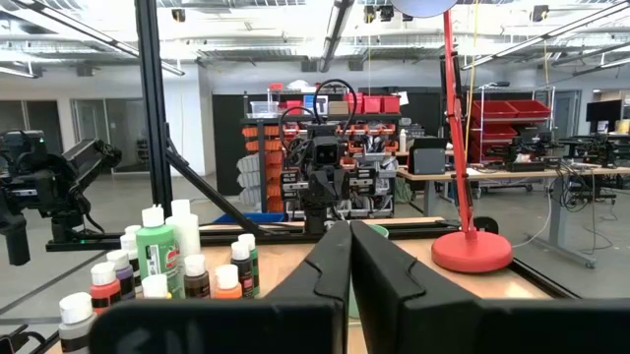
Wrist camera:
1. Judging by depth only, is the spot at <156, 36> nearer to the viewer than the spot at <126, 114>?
yes
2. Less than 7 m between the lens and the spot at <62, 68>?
yes
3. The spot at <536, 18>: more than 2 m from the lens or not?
yes
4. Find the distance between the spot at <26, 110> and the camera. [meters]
~4.70 m
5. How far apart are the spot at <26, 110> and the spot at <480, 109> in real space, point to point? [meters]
~6.48 m
